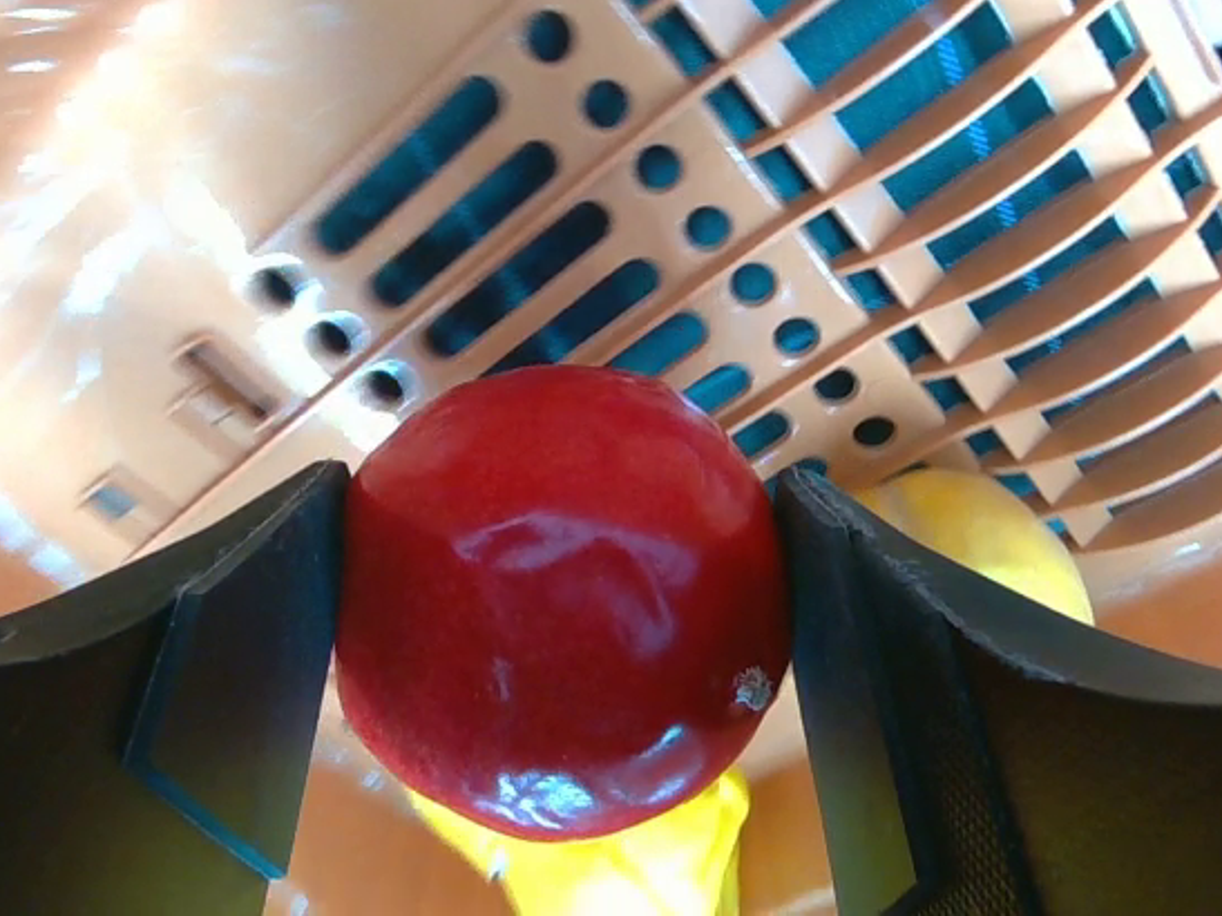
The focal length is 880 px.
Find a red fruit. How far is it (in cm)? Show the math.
Location: (564, 615)
Opposite edges: (562, 367), (562, 838)
Size in the image = 838 − 367 = 471 px
Physical size ≈ 6.6 cm
Depth = focal length × physical size ÷ size in the image = 880 × 6.6 ÷ 471 = 12.3 cm
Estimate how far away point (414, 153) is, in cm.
17.0
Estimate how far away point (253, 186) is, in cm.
17.2
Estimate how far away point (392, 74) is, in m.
0.16
